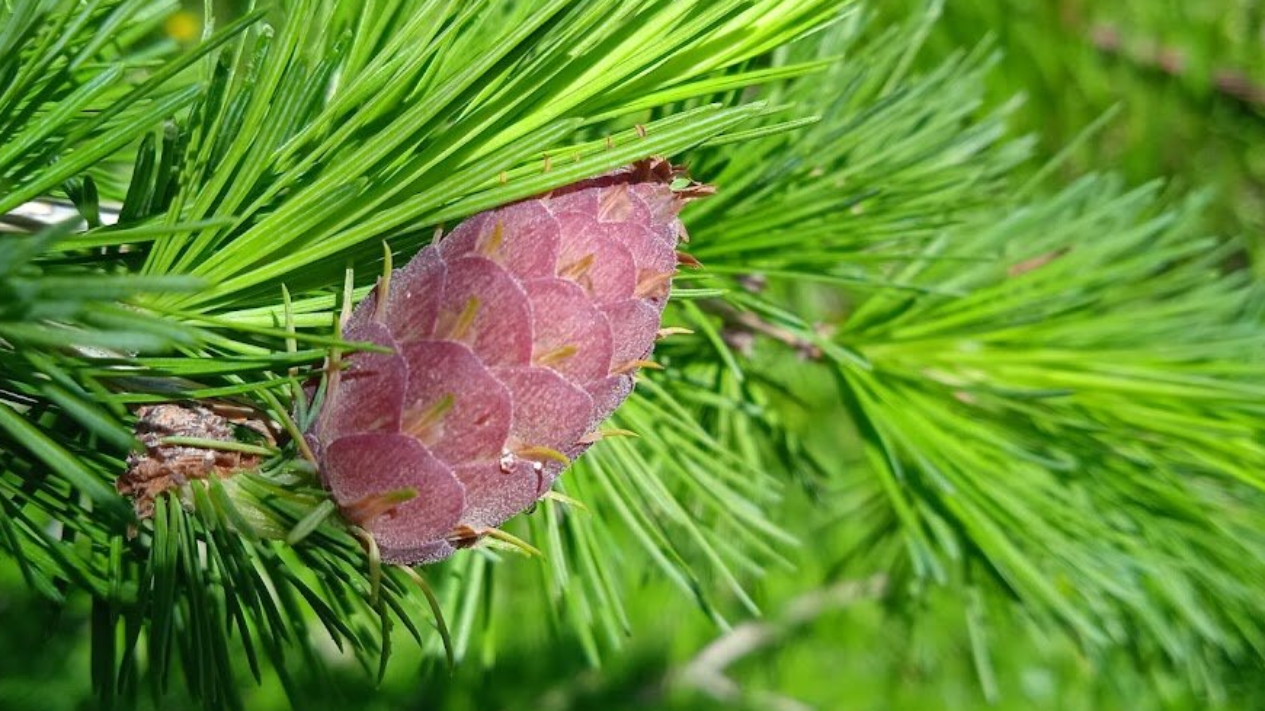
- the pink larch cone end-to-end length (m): 0.03
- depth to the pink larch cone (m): 0.11
